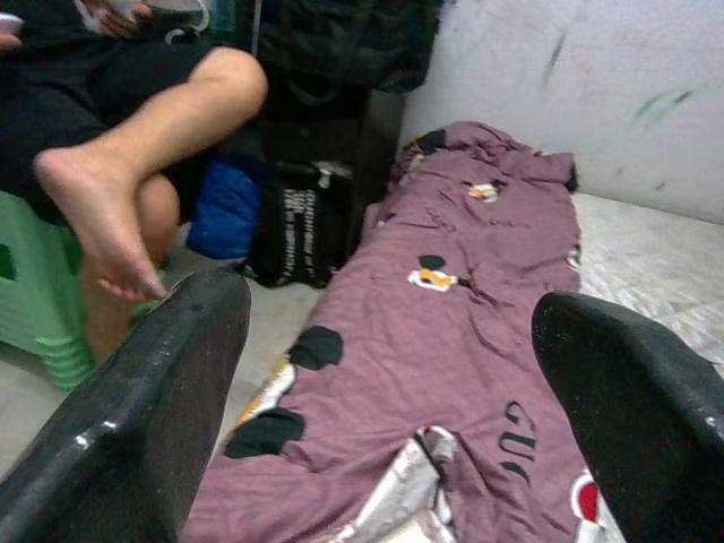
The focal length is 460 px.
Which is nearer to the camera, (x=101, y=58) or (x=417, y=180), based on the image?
(x=101, y=58)

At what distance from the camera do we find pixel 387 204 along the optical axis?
4.142 feet

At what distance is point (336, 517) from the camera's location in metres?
0.405

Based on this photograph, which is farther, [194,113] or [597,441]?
[194,113]

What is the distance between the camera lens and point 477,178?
1.254 m

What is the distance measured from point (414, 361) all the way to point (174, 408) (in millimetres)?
611

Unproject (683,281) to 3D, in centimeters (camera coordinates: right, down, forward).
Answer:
(69.9, 2.4, 100.2)

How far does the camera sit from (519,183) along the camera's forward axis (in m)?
1.279

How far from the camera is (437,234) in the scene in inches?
39.39

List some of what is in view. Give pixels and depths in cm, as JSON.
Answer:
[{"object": "blanket", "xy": [453, 294], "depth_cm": 80.9}]

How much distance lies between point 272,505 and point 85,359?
0.751 meters

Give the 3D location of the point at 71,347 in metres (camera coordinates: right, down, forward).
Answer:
(-0.596, 0.158, 0.936)

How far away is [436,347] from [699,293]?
66.4 centimetres

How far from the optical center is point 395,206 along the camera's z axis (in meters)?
1.124

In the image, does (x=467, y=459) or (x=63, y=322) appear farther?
(x=63, y=322)

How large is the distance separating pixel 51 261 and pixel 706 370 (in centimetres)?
99.7

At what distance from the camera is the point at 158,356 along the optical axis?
6.4 centimetres

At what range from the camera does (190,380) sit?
6.9cm
